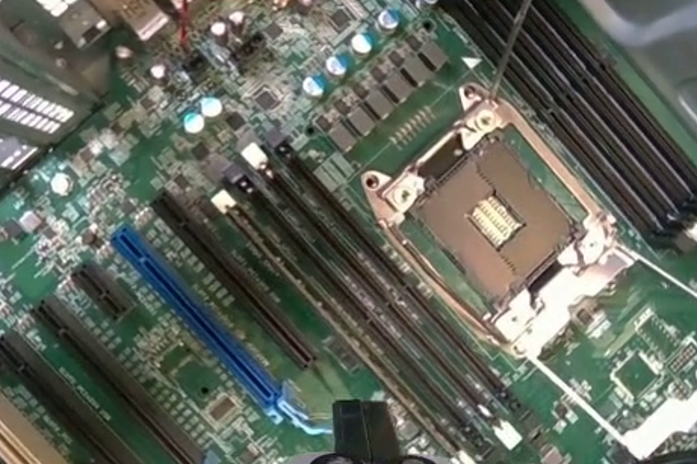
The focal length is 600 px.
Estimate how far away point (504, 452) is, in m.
0.239
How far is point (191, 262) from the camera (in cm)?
24.0
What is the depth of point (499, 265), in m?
0.249
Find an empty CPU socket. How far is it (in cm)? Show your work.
Pixel: (495, 219)
Opposite edges: (427, 147), (562, 298)
Span in the image = sqrt((562 - 427)^2 + (298 - 147)^2) = 203 px
True span: about 8.4 cm
Distance from the camera = focal length * true span / span in the image = 600 * 8.4 / 203 = 24.8 cm
